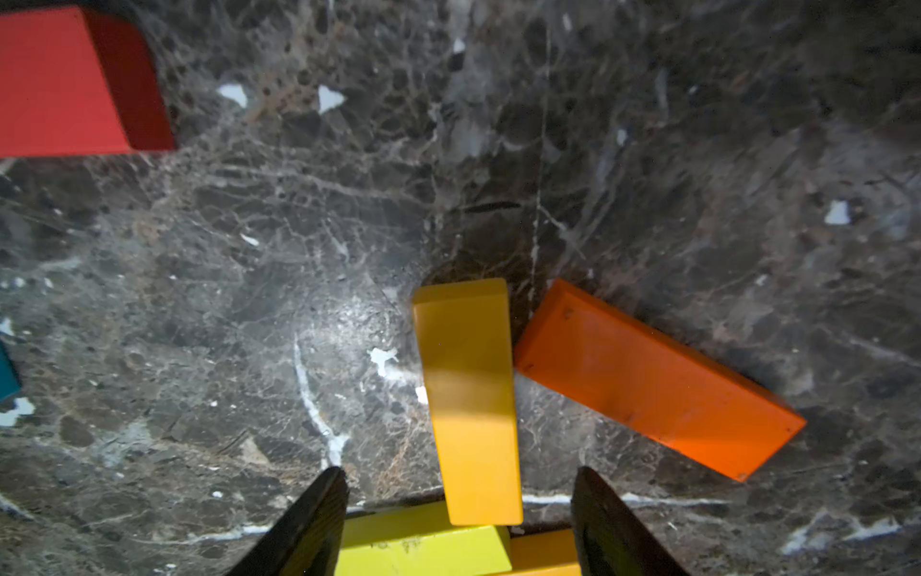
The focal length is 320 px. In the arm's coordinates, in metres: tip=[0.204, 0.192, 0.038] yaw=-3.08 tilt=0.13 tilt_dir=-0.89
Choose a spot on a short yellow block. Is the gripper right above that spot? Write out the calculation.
Short yellow block: pixel (542, 553)
Where the gripper would land: (462, 433)
Gap right in the image ≈ 0.035 m
Gap up in the image ≈ -0.067 m
Image right, in the arm's axes = (cos(yaw), sin(yaw)) = (cos(-3.08), sin(-3.08)) = (-0.998, -0.062)
Image up, in the arm's axes = (-sin(yaw), cos(yaw)) = (0.062, -0.998)
Move = gap right * image right + gap up * image up = 0.035 * (-0.998, -0.062) + (-0.067) * (0.062, -0.998) = (-0.039, 0.065) m
Goal = tip + move = (0.204, 0.192) + (-0.039, 0.065) = (0.165, 0.257) m
Distance to move = sqrt((-0.039)^2 + 0.065^2) = 0.076 m
Lined up (within 0.02 m)? 0.076 >= 0.02, so no
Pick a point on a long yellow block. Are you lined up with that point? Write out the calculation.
Long yellow block: pixel (458, 313)
Where the gripper would land: (462, 433)
Gap right in the image ≈ -0.001 m
Gap up in the image ≈ 0.042 m
Image right, in the arm's axes = (cos(yaw), sin(yaw)) = (cos(-3.08), sin(-3.08)) = (-0.998, -0.062)
Image up, in the arm's axes = (-sin(yaw), cos(yaw)) = (0.062, -0.998)
Move = gap right * image right + gap up * image up = -0.001 * (-0.998, -0.062) + 0.042 * (0.062, -0.998) = (0.004, -0.042) m
Goal = tip + move = (0.204, 0.192) + (0.004, -0.042) = (0.208, 0.150) m
Distance to move = sqrt(0.004^2 + (-0.042)^2) = 0.042 m
Lined up (within 0.02 m)? 0.042 >= 0.02, so no
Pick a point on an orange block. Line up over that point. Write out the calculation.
Orange block: pixel (586, 351)
Where the gripper would land: (462, 433)
Gap right in the image ≈ 0.038 m
Gap up in the image ≈ 0.031 m
Image right, in the arm's axes = (cos(yaw), sin(yaw)) = (cos(-3.08), sin(-3.08)) = (-0.998, -0.062)
Image up, in the arm's axes = (-sin(yaw), cos(yaw)) = (0.062, -0.998)
Move = gap right * image right + gap up * image up = 0.038 * (-0.998, -0.062) + 0.031 * (0.062, -0.998) = (-0.036, -0.033) m
Goal = tip + move = (0.204, 0.192) + (-0.036, -0.033) = (0.168, 0.159) m
Distance to move = sqrt((-0.036)^2 + (-0.033)^2) = 0.049 m
Lined up to begin with (within 0.02 m)? 0.049 >= 0.02, so no
